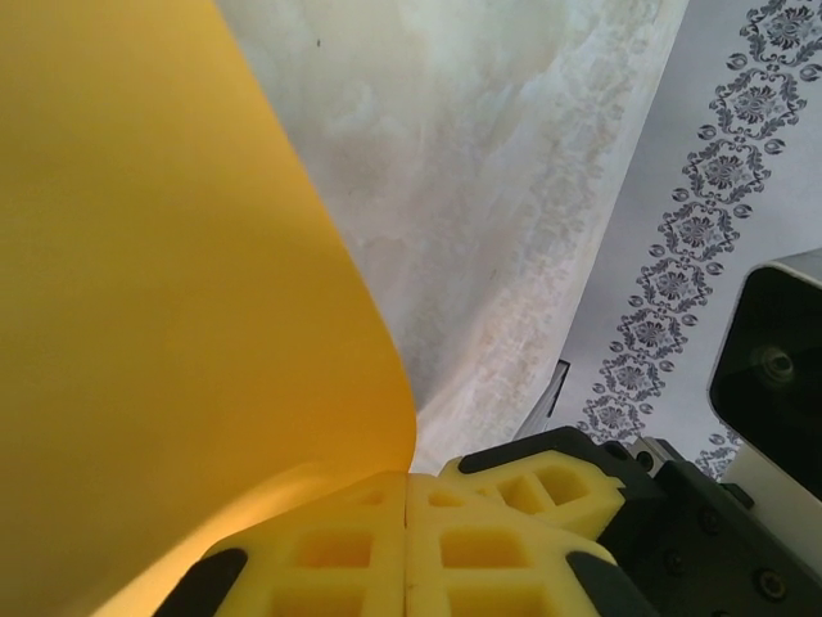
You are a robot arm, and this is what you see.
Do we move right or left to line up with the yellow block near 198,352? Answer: left
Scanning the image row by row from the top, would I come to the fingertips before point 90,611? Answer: yes
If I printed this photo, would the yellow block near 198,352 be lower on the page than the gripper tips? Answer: no
